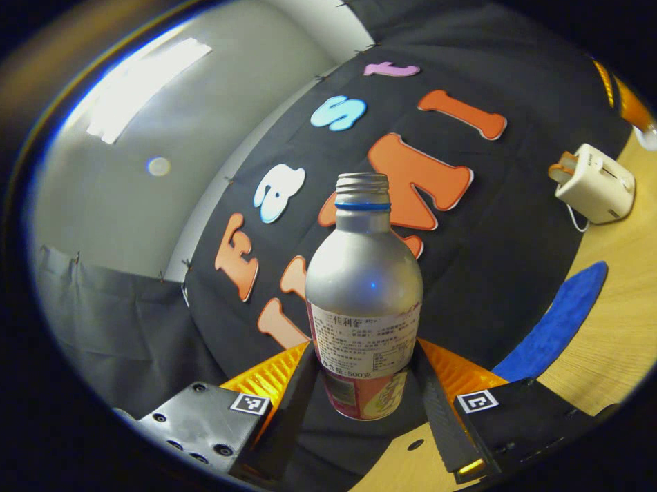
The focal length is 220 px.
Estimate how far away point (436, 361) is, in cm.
9.9
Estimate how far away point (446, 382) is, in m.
0.08
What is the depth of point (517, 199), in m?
0.42
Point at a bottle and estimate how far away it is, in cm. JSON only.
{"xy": [364, 289], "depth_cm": 8.7}
